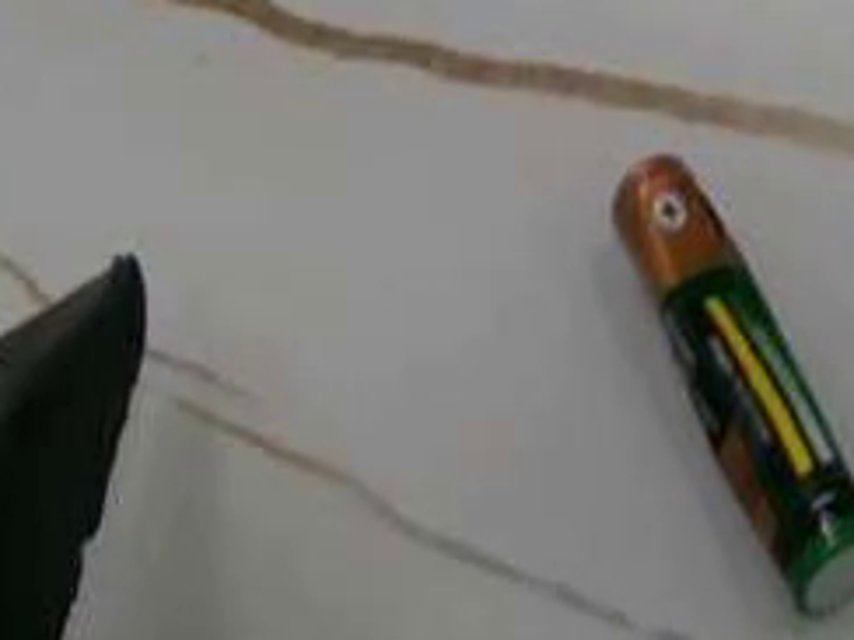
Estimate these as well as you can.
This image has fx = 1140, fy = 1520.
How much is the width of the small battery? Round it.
1 cm
